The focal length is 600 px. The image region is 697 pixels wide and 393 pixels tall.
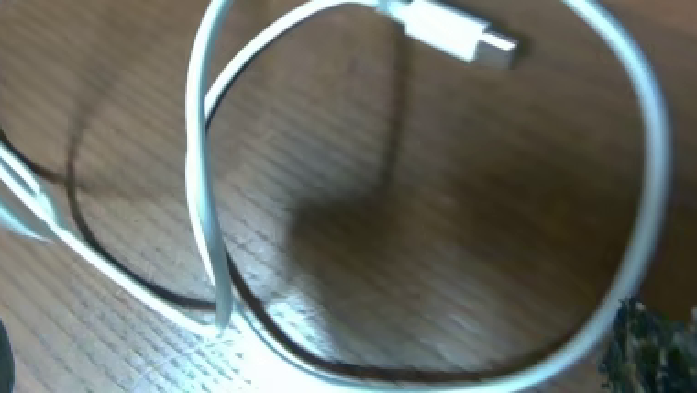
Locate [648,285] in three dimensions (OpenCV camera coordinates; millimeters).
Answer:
(58, 17, 122)

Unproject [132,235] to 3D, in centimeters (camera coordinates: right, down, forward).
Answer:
(-5.7, 1.0, 15.5)

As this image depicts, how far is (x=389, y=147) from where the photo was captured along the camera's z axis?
5.33 inches

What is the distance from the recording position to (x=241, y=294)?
0.478 feet

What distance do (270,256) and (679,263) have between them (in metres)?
0.085

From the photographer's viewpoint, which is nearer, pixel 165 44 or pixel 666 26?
pixel 666 26

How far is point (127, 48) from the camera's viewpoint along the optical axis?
0.510ft

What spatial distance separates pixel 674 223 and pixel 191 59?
4.50 inches

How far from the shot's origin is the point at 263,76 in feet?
0.473

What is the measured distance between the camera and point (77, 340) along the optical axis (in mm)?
159

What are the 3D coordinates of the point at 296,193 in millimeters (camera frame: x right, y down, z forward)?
(-13, -1, 142)

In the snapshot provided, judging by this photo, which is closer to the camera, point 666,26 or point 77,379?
point 666,26

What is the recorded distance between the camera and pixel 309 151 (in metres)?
0.141

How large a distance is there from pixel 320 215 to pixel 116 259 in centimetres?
5.9

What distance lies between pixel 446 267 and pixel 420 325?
0.046 ft

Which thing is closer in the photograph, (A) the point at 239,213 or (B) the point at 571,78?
(B) the point at 571,78

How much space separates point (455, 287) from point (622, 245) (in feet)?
0.111

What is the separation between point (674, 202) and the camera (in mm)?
120

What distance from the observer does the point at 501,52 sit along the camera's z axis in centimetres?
12.7

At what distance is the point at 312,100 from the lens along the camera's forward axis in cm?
14.1

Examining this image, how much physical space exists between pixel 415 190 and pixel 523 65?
1.37 inches
